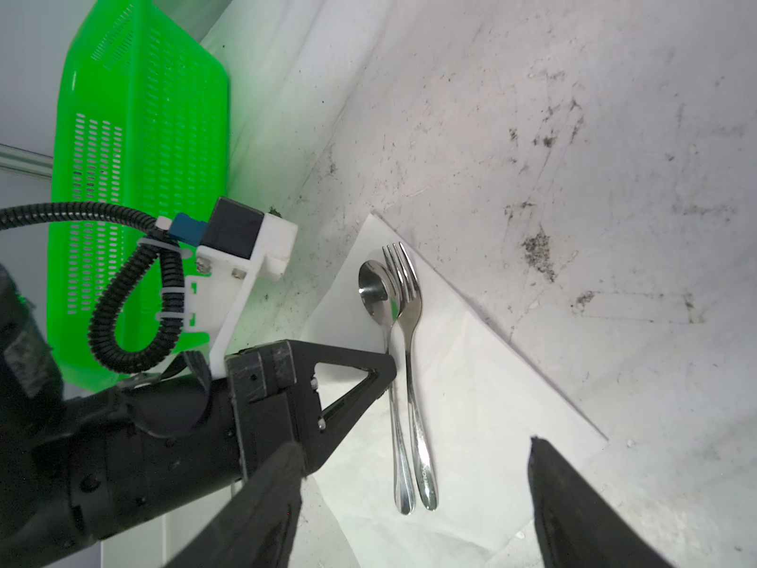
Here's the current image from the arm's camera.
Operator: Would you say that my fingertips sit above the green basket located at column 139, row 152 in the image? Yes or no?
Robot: No
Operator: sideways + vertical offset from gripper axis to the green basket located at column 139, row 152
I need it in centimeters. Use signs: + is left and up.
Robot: 22.5, 5.3
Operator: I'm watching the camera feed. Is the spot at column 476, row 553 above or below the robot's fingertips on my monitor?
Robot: Below
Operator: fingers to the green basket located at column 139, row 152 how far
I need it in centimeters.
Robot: 32.2
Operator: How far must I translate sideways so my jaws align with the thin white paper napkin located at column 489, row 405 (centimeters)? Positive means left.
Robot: -5.0
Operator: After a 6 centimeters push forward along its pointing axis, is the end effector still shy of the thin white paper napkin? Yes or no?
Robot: Yes
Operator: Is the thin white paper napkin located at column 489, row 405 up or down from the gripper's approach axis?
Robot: down
